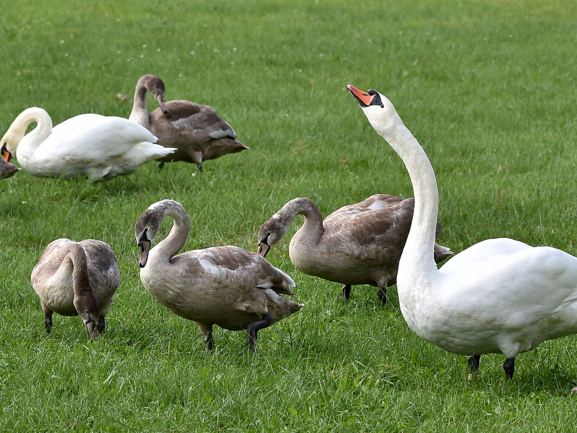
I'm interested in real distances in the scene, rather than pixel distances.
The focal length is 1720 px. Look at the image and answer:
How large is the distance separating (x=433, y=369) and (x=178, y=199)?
706cm

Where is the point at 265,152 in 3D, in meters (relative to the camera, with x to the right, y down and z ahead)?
(-0.28, -0.77, 20.60)

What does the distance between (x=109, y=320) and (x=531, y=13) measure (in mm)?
30661

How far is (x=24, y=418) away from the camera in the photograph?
846cm

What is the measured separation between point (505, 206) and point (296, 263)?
5.06 metres

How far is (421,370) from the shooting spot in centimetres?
1001

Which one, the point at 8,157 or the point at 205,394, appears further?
the point at 8,157

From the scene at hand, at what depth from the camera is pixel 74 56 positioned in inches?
1206

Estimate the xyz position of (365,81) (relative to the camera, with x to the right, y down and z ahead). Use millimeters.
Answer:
(1265, -2232, 28430)

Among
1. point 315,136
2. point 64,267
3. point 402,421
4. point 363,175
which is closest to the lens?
point 402,421

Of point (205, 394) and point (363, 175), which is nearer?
point (205, 394)

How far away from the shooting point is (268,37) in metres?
34.4

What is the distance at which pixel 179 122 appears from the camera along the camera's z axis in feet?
62.9

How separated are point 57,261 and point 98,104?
13973 mm

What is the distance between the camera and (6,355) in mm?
10047

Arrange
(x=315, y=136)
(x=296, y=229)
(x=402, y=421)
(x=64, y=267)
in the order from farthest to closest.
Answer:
(x=315, y=136) > (x=296, y=229) > (x=64, y=267) > (x=402, y=421)

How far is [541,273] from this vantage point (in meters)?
8.84

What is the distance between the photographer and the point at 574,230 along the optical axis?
15.0 metres

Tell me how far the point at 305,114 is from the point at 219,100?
1860 millimetres

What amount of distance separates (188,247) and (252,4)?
28.5 m

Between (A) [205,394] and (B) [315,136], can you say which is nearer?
(A) [205,394]

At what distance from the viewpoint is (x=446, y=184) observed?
699 inches

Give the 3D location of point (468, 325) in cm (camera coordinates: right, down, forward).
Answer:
(92, 56, 884)
